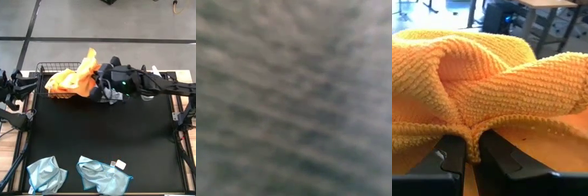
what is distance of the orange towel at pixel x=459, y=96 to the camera 92 mm
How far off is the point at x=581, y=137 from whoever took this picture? 105 mm
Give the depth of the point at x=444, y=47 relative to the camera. 86 mm
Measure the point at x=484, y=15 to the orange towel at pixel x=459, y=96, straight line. 3780 mm
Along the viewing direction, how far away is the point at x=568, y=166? 108 mm
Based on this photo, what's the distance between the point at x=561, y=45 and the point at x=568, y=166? 3781 mm
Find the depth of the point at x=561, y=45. 3627 mm
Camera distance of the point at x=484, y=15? 3613 mm
